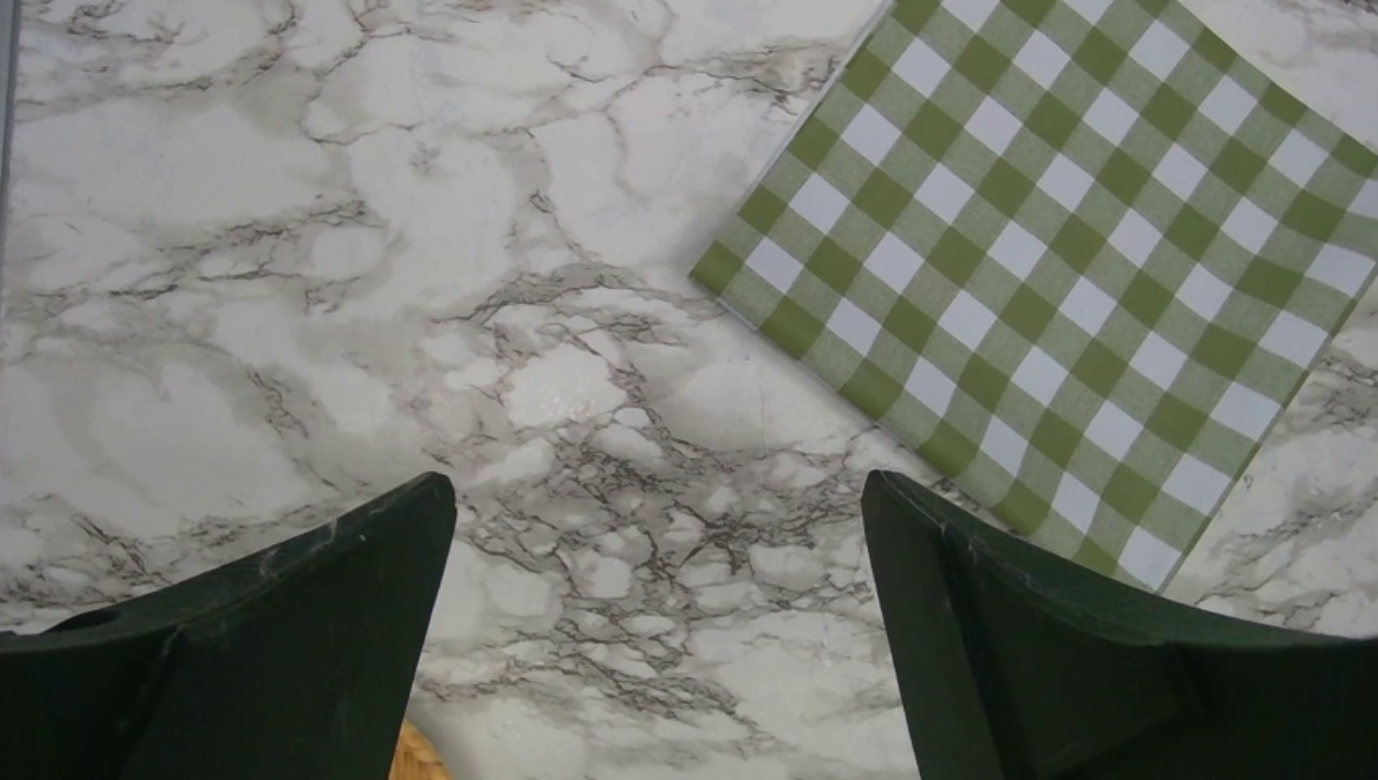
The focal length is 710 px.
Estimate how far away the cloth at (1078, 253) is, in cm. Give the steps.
True span ≈ 29.5 cm
Edges: (840, 74), (1283, 407)
Apparent span = √((1283 - 840)² + (407 - 74)²) = 554 px
Depth = focal length · true span / apparent span = 710 · 29.5 / 554 = 37.8 cm
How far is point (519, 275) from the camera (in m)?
0.355
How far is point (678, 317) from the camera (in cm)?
36.2
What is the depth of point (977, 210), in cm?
37.7
